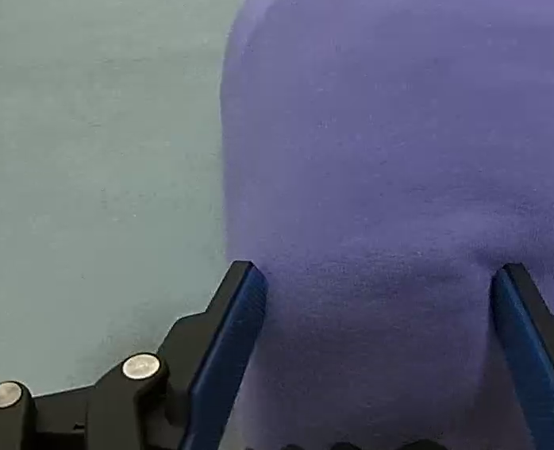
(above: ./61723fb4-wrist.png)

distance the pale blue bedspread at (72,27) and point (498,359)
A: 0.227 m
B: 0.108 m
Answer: A
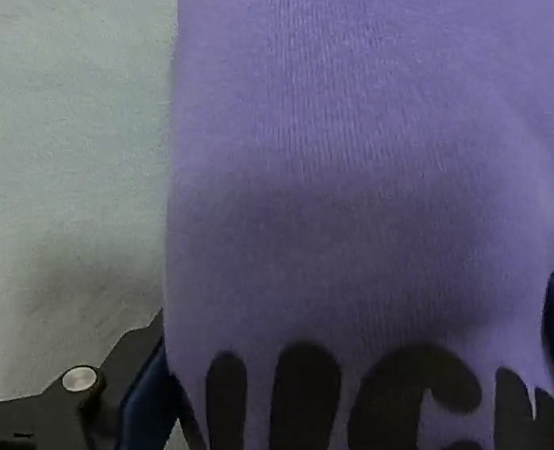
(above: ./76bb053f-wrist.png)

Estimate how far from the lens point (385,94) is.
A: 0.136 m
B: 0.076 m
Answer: B
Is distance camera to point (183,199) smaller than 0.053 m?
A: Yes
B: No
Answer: B
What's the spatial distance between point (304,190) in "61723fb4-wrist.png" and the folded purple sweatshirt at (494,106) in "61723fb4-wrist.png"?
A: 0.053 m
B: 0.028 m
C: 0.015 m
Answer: A
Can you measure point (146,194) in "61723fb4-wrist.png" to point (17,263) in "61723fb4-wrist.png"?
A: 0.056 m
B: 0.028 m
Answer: A
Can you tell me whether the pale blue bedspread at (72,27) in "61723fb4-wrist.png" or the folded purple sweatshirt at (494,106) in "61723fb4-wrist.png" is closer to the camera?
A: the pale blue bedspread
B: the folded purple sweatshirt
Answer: B
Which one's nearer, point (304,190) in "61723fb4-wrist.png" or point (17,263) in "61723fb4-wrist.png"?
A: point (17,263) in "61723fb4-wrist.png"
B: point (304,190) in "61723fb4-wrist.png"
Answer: B
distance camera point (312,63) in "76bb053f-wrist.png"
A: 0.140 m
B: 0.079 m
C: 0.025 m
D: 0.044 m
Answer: B
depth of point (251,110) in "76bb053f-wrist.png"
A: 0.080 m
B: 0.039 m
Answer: A
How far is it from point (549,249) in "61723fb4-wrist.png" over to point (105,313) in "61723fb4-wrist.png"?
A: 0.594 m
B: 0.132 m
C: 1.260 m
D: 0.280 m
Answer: B
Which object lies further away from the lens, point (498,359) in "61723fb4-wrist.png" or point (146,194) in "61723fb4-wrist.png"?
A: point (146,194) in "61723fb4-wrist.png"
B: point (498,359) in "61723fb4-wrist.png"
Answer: A
